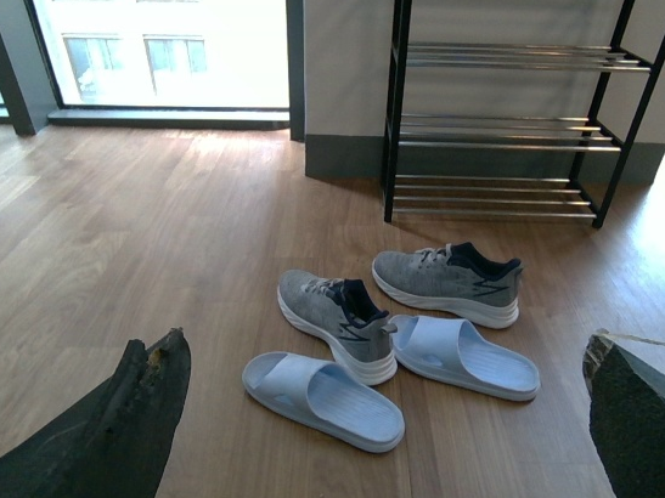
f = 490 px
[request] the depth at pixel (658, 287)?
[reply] approximately 0.888 meters
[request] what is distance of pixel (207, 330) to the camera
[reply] approximately 0.799 meters
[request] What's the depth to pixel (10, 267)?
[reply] approximately 0.964 meters
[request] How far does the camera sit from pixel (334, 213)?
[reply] approximately 1.125 meters
